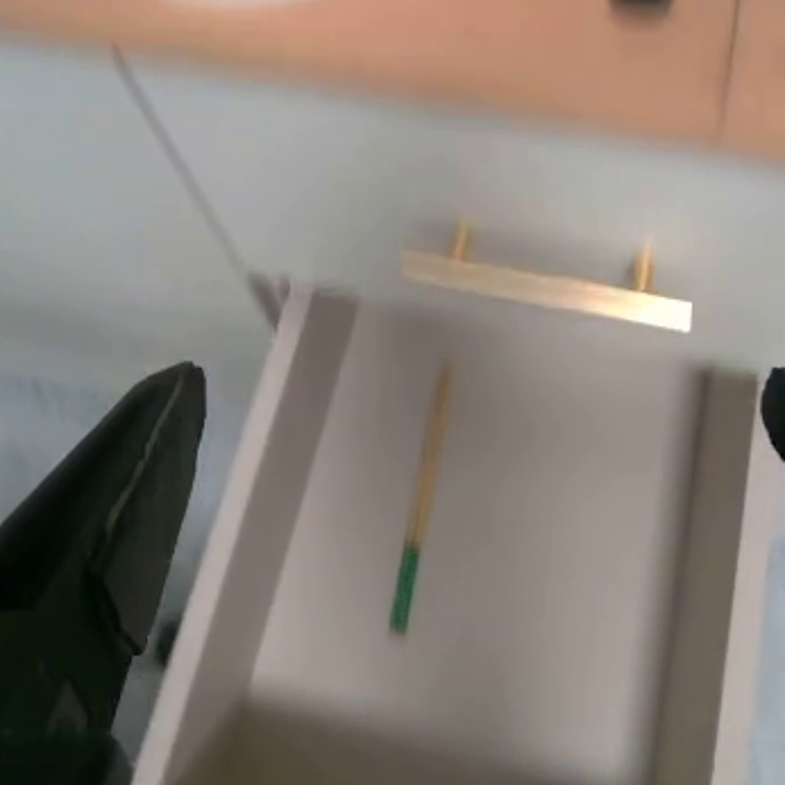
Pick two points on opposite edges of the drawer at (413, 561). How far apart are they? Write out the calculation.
Actual size ~ 35.2 cm
Opposite edges: (213, 534), (759, 610)
Size in the image = sqrt((759 - 213)**2 + (610 - 534)**2) = 551 px
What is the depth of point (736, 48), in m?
0.260
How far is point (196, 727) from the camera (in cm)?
48.9
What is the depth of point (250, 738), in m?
0.568
